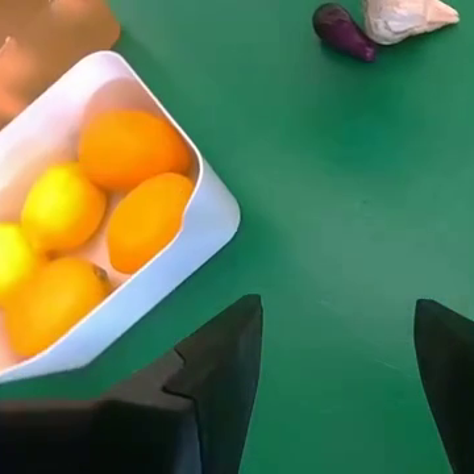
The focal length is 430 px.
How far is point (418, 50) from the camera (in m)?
0.313
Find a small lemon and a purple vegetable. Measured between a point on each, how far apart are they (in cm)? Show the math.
Small lemon: at (5, 261), depth ≈ 29.0 cm
Purple vegetable: at (340, 32), depth ≈ 31.1 cm
Offset in the image plane ≈ 28.4 cm
Depth offset = 31.1 - 29.0 = 2.1 cm
Distance = √(offset in the image plane² + depth offset²) = √(28.4² + 2.1²) = 28.5 cm
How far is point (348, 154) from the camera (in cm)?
30.3
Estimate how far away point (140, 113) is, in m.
0.293
